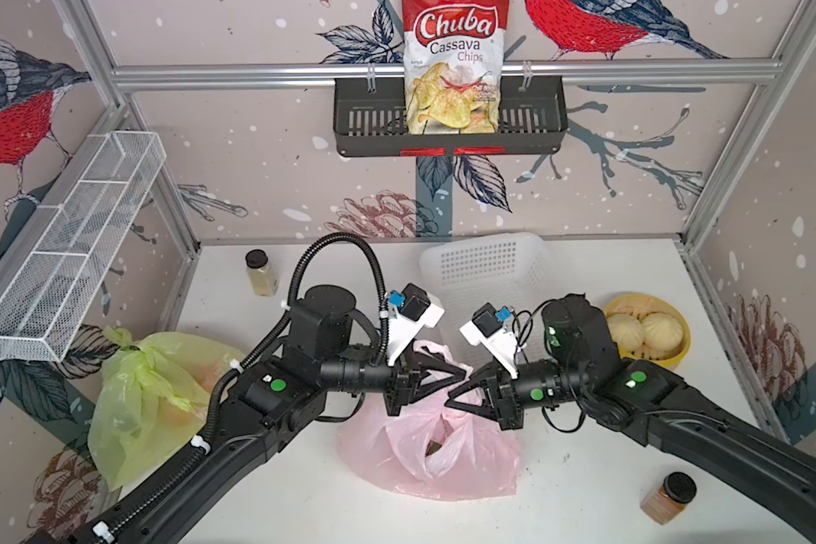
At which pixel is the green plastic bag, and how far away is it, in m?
(152, 399), 0.817 m
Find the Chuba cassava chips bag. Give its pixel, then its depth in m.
(452, 30), 0.864 m
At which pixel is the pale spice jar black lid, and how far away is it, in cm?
(262, 280), 109.2 cm
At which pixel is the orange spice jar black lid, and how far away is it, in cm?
(663, 504), 78.9 cm
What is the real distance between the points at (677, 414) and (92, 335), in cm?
91.4
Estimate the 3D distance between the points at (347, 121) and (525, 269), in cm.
47.5
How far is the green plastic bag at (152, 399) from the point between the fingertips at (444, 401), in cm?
46.2
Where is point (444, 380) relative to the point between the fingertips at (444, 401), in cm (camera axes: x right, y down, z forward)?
-0.2, -3.5, -3.1
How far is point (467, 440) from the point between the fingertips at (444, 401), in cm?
5.8
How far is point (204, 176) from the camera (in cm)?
114.3
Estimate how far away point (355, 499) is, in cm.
84.9
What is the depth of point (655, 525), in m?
0.828
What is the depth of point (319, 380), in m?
0.572
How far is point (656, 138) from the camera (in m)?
1.107
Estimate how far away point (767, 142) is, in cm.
103.0
